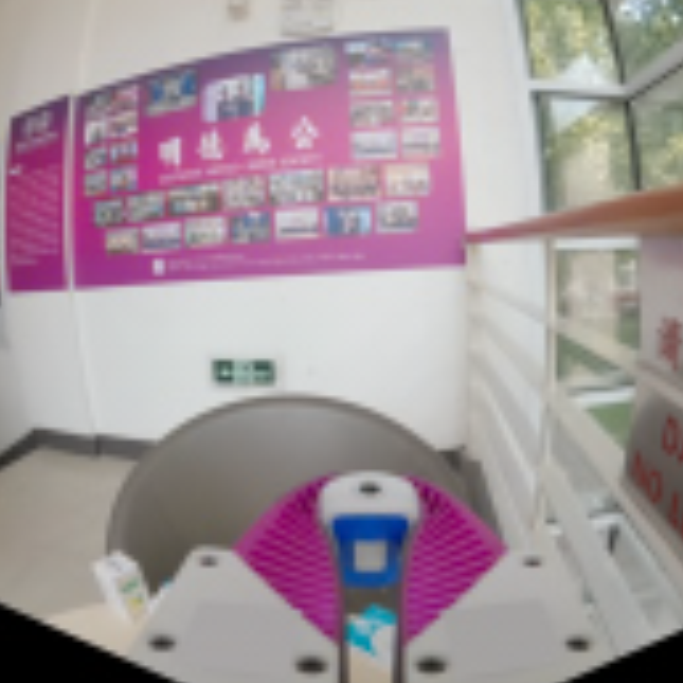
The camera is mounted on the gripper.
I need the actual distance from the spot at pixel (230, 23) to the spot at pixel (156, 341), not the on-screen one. Around 1.76 metres
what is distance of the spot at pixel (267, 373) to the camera Around 2.32 metres
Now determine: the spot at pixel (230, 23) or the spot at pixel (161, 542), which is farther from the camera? The spot at pixel (230, 23)
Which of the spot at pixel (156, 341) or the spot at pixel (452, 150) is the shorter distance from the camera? The spot at pixel (452, 150)
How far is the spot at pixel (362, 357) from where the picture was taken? Around 2.23 metres
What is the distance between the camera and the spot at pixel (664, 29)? Around 1.32 metres
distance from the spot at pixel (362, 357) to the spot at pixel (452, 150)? Around 1.07 metres
